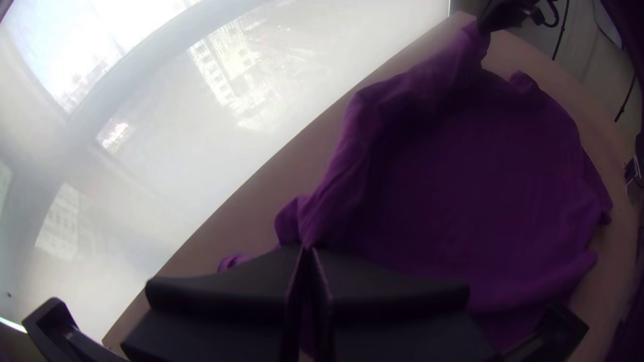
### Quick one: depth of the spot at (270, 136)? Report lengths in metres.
It's roughly 0.447 metres from the lens.

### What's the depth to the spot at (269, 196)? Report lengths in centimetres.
It's about 27.5 centimetres away.

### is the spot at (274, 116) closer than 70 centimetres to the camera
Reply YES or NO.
YES

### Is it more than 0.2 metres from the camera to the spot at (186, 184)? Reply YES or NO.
YES

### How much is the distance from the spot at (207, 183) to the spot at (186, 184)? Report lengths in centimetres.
It's about 4.1 centimetres.

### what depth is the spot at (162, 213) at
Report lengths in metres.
The depth is 0.363 metres.

